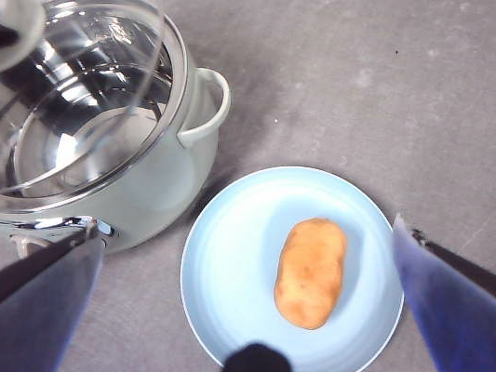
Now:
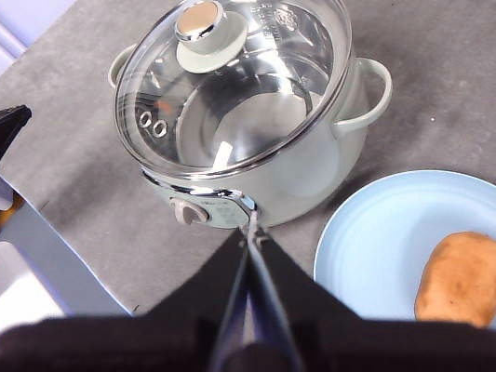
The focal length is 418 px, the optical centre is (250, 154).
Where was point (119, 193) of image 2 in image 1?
out of view
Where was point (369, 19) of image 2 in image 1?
[212, 29]
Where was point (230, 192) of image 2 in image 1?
[78, 219]
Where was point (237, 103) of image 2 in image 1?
[83, 123]
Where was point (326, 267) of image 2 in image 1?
[192, 276]
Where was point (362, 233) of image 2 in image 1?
[224, 236]
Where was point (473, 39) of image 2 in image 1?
[302, 45]
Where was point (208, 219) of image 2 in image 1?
hidden
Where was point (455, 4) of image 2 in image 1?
[285, 13]
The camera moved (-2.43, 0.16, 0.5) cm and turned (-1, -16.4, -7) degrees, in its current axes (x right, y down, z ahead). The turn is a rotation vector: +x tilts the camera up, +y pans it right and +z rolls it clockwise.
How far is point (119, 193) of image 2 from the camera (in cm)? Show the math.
Same point in image 1: out of view, so can't triangulate
Depth by eye ≈ 54.2 cm
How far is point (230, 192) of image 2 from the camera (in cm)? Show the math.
Same point in image 1: (78, 219)
Lens distortion: small
Corrected for the turn = (78, 219) rotated by (1, 16.4, 7) degrees = (201, 194)
Shift in x = 201 - 230 = -29 px
Pixels from centre = 201 - 250 = -49 px
Depth = (focal length × move right - pixels from centre × move ahead) / shift = (418 × (-2.43) - (-49) × 0.5) / (-29) = (-1015.74 - (-24.5)) / (-29) = -991.24 / (-29) = 34.2 cm
